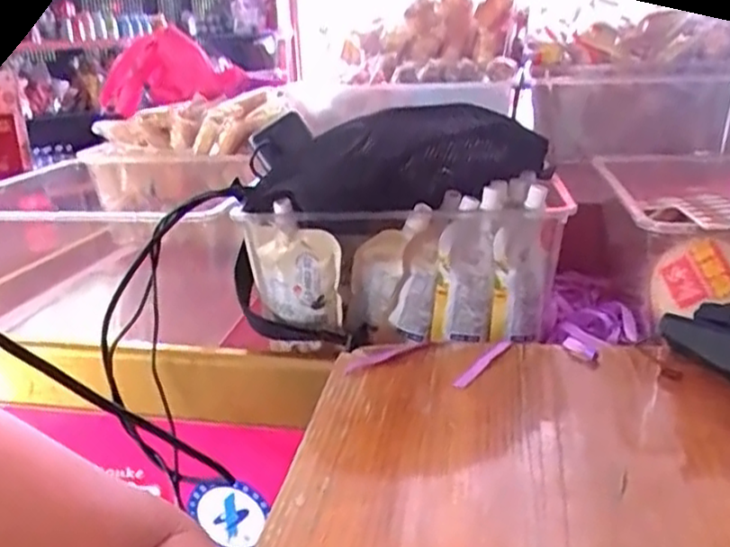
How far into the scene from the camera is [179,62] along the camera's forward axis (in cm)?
120.9

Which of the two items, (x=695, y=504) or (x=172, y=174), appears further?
(x=172, y=174)

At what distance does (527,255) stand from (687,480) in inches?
10.53

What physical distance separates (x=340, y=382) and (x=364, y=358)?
0.045 m

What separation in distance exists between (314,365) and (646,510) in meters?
0.316

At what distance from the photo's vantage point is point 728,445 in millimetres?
440

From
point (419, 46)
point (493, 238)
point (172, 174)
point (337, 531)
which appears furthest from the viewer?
point (419, 46)

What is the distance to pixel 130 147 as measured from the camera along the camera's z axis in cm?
99.7

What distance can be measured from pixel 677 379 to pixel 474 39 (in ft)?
2.673

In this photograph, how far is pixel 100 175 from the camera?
39.59 inches

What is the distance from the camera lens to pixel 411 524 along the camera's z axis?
0.374 m

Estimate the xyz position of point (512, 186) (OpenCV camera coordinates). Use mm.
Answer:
(135, -79, 657)

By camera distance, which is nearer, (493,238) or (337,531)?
(337,531)

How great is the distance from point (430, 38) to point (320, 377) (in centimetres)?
74.5

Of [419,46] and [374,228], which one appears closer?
[374,228]

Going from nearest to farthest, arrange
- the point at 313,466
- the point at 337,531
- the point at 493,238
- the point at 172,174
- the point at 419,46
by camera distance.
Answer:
the point at 337,531
the point at 313,466
the point at 493,238
the point at 172,174
the point at 419,46

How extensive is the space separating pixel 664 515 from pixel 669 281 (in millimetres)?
279

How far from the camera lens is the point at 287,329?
2.166 ft

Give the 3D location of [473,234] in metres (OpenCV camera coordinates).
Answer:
(0.095, -0.035, 0.634)

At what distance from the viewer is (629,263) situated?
0.829m

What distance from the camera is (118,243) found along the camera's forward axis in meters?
1.022

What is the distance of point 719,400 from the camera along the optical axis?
497 millimetres

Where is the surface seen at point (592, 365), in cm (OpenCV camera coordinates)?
(17.4, 7.1, 55.0)
